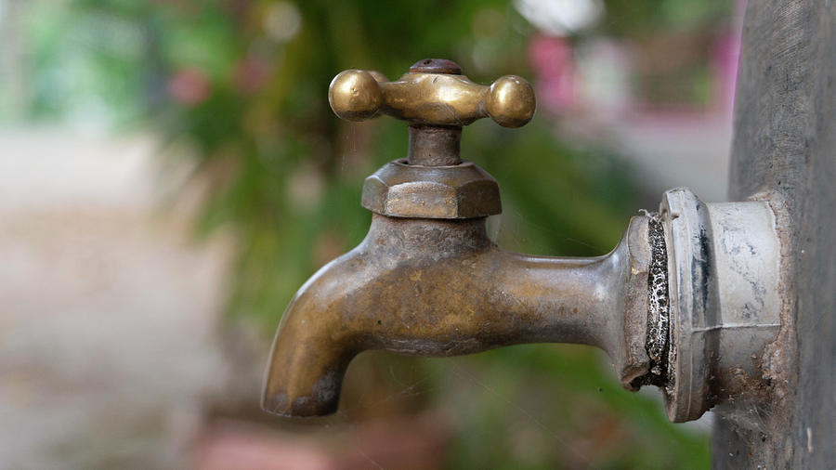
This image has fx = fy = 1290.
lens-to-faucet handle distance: 324mm.
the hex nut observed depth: 329mm.
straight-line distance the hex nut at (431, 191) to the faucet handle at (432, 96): 24mm.
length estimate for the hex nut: 34mm.
